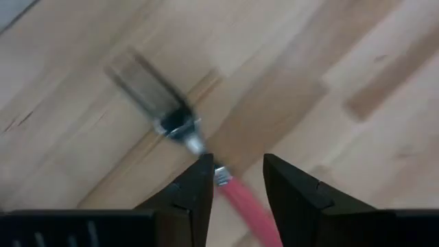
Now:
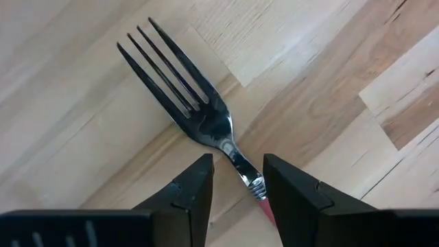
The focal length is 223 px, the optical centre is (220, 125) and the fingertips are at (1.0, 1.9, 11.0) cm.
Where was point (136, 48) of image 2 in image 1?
[125, 70]
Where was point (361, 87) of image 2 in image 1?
[323, 71]
